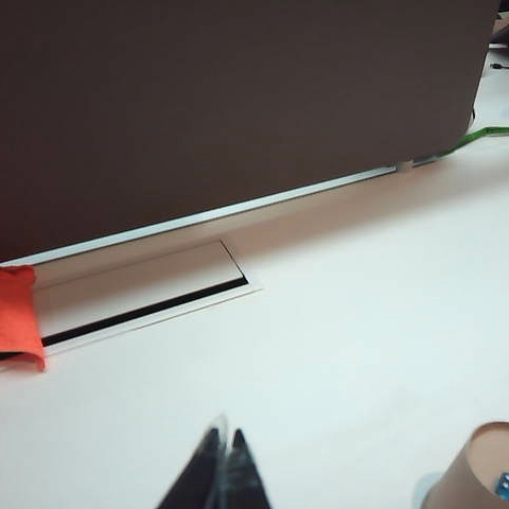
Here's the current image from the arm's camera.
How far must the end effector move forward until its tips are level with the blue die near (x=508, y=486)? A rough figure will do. Estimated 11 centimeters.
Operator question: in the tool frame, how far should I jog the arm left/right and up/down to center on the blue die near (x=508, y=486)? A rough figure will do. Move 14 centimeters to the right and 16 centimeters down.
